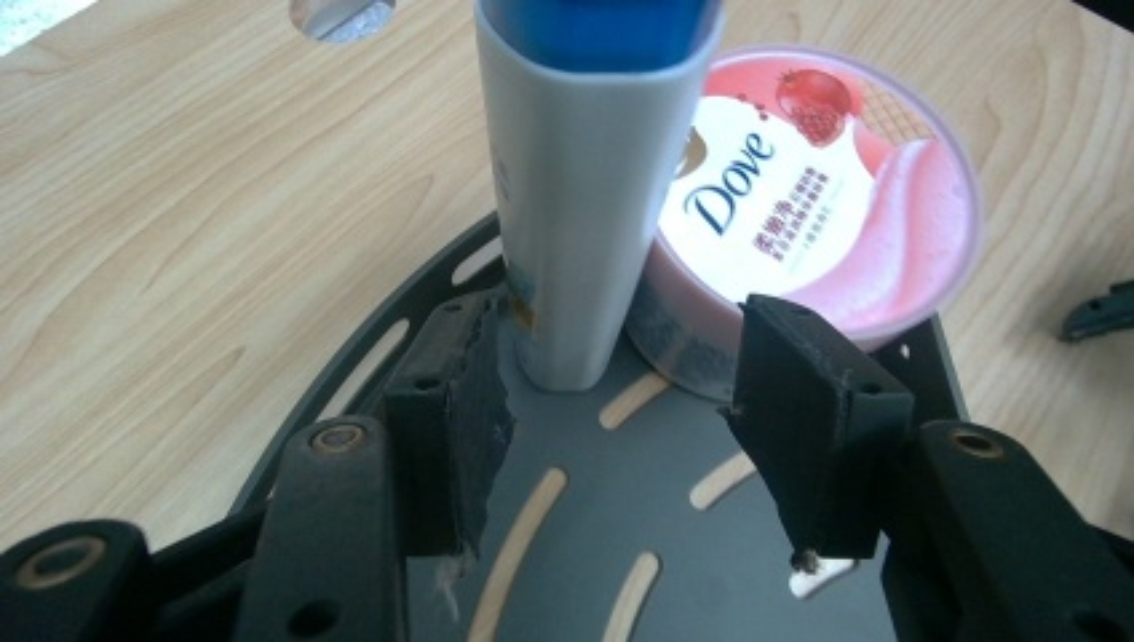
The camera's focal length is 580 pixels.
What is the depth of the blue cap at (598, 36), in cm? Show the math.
Physical span ~ 2.5 cm
Opposite edges: (501, 36), (707, 36)
Span in the image = 707 - 501 = 206 px
Depth = focal length * physical span / span in the image = 580 * 2.5 / 206 = 7.0 cm
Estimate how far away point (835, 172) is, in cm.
16.0
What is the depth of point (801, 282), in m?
0.148
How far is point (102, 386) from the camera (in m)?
0.204
